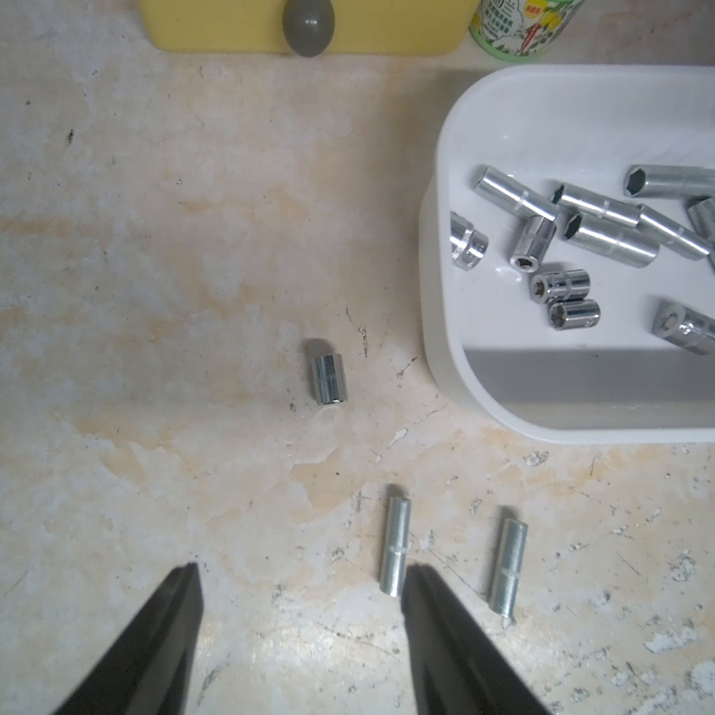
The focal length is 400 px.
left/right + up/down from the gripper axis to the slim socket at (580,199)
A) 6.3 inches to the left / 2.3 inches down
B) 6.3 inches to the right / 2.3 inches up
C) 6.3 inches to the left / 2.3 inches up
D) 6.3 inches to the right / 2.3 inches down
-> B
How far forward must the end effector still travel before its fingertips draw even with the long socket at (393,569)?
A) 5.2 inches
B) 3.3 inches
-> B
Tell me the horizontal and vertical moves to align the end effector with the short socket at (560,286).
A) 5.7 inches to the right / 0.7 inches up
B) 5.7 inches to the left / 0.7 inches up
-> A
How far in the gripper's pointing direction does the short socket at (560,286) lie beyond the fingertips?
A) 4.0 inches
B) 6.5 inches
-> B
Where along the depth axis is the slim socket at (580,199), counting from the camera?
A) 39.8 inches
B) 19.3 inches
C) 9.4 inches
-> C
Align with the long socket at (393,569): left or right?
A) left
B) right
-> B
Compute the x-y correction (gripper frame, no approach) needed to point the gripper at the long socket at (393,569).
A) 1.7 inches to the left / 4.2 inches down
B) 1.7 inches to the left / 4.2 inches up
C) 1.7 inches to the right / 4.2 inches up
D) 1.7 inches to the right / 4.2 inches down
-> D
